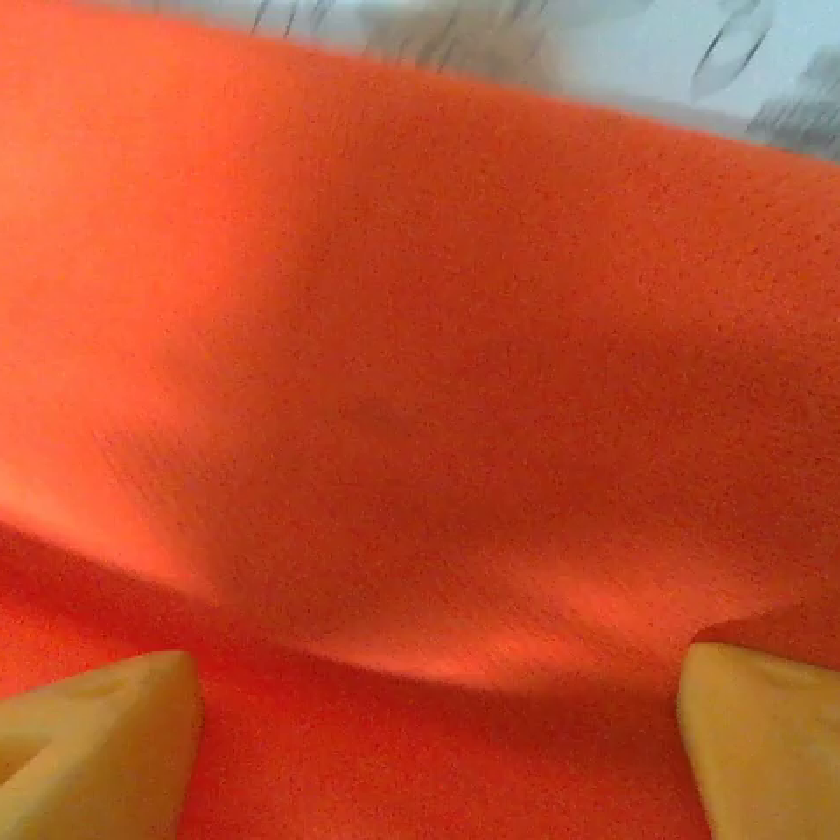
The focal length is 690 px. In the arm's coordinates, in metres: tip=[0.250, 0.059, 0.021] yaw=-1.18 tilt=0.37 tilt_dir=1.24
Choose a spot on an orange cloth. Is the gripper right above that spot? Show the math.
Orange cloth: pixel (482, 394)
Where the gripper would land: (443, 677)
Error right in the picture ≈ 0.005 m
Error up in the picture ≈ 0.038 m
Picture right, in the arm's axes = (cos(yaw), sin(yaw)) = (cos(-1.18), sin(-1.18)) = (0.381, -0.925)
Picture up, in the arm's axes = (-sin(yaw), cos(yaw)) = (0.925, 0.381)
Move = error right × picture right + error up × picture up = 0.005 × (0.381, -0.925) + 0.038 × (0.925, 0.381) = (0.037, 0.010) m
Target = tip + move = (0.250, 0.059) + (0.037, 0.010) = (0.287, 0.069) m
Length of the move = √(0.037² + 0.010²) = 0.038 m
Lined up (within 0.02 m)? 0.038 ≥ 0.02, so no
